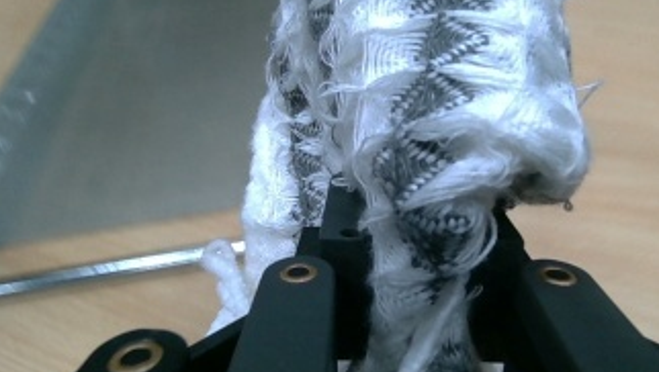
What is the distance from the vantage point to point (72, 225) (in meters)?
0.237

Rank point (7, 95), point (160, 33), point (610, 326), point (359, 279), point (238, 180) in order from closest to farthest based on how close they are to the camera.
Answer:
1. point (610, 326)
2. point (359, 279)
3. point (238, 180)
4. point (7, 95)
5. point (160, 33)

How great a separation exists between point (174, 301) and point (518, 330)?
0.540 feet

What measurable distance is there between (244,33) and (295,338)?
0.351 metres

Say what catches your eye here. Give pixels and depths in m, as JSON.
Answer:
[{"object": "cloth", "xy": [434, 76], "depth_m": 0.068}, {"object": "low frame rod", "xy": [86, 274], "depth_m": 0.214}, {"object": "silver shelf", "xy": [138, 99], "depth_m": 0.315}]

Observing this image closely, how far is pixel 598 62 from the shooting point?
1.003 ft

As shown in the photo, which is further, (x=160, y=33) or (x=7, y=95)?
(x=160, y=33)

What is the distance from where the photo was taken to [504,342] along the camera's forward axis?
7.5 centimetres

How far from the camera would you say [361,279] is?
0.078m

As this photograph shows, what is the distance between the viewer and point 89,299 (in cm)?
20.4

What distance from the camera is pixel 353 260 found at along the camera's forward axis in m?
0.077

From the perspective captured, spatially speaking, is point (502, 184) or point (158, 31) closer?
point (502, 184)

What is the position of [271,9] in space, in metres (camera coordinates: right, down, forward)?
(-0.051, -0.158, 0.403)

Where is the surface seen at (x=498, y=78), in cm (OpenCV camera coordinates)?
(2.5, -1.6, 6.5)

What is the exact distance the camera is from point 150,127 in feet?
0.955

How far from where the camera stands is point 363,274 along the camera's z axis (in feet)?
0.255

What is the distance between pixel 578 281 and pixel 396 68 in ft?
0.149

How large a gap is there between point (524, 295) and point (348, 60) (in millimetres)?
49
